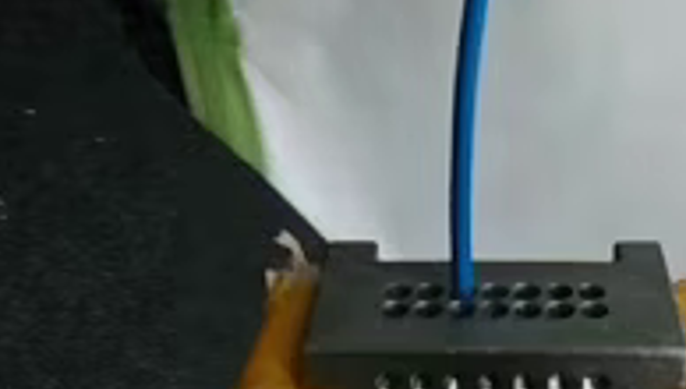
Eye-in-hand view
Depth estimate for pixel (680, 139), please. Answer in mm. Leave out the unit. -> 444
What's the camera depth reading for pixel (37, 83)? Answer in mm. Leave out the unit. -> 576
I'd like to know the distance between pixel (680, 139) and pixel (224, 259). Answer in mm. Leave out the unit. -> 265
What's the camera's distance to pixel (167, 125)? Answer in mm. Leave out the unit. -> 613
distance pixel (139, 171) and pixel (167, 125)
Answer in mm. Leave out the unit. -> 37
